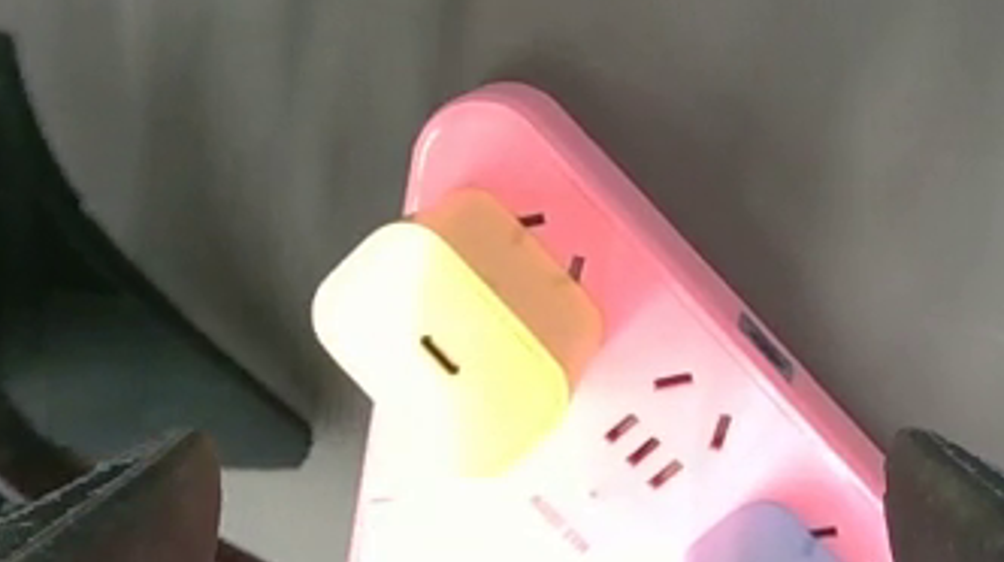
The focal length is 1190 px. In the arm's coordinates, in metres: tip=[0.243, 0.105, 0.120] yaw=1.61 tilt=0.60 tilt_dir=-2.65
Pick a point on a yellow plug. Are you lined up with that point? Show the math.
Yellow plug: pixel (455, 321)
Going straight down, the gripper lands at: (685, 258)
Offset right in the picture ≈ -0.027 m
Offset up in the picture ≈ 0.001 m
Picture right, in the arm's axes = (cos(yaw), sin(yaw)) = (cos(1.61), sin(1.61)) = (-0.039, 0.999)
Picture up, in the arm's axes = (-sin(yaw), cos(yaw)) = (-0.999, -0.039)
Move = offset right · picture right + offset up · picture up = -0.027 · (-0.039, 0.999) + 0.001 · (-0.999, -0.039) = (0.000, -0.027) m
New position = tip + move = (0.243, 0.105) + (0.000, -0.027) = (0.243, 0.078) m
Distance to move = √(0.000² + (-0.027)²) = 0.027 m
Lined up (within 0.02 m)? 0.027 ≥ 0.02, so no
